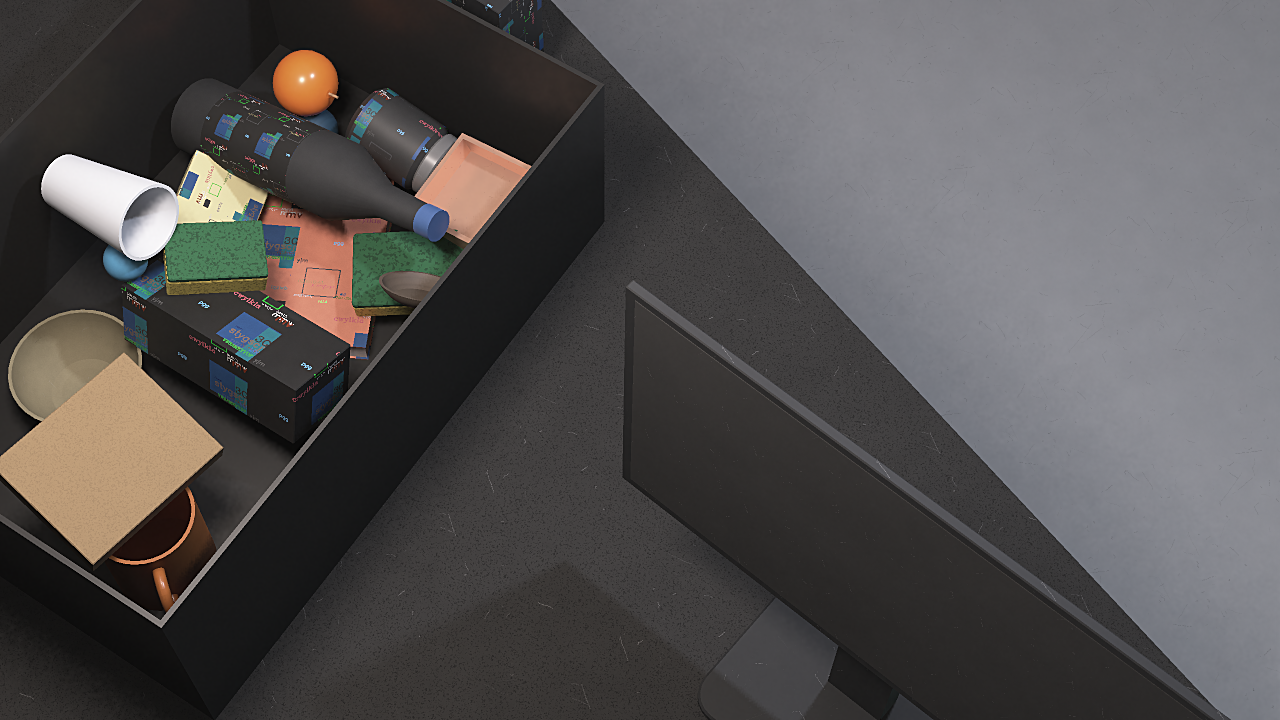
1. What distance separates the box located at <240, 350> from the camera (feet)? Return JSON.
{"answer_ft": 5.4}
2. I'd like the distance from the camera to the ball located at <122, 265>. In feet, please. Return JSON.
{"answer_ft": 5.4}
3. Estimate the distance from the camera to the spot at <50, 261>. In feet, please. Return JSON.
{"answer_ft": 5.8}
